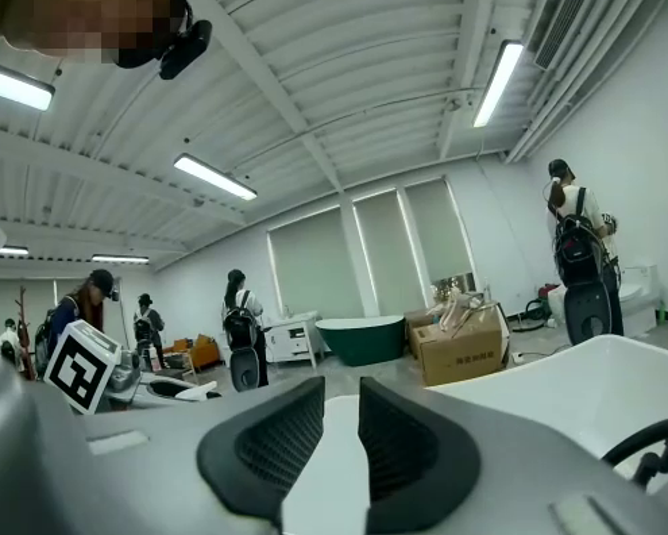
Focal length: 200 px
Who's closer to the camera, point (308, 88) or point (324, 250)?
Point (308, 88)
From where this photo was taken, how far away is point (190, 345)? A rough figure will do.
About 4.2 m
how far apart point (308, 88) and point (450, 188)
A rough figure will do.
About 2.6 m
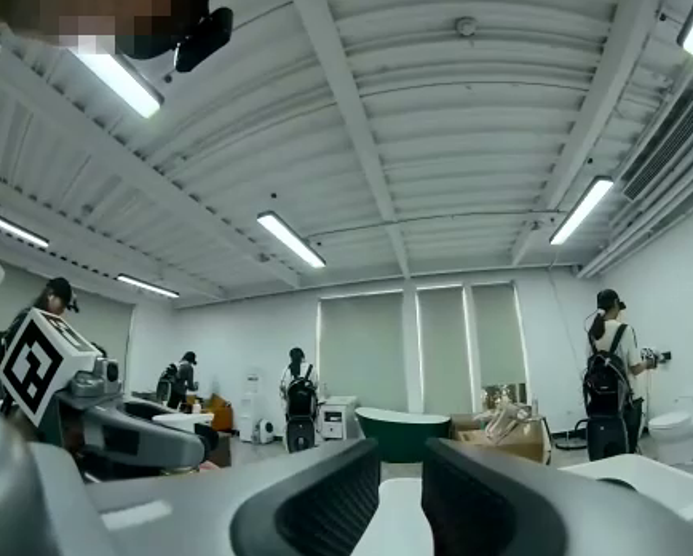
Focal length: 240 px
Who's closer to the camera, point (352, 222) or point (358, 321)?
Point (352, 222)
From where this photo was taken, how far away is point (601, 473)? A rough figure will do.
About 0.6 m
how far apart point (514, 181) and point (601, 473)
A rough figure will do.
About 2.5 m
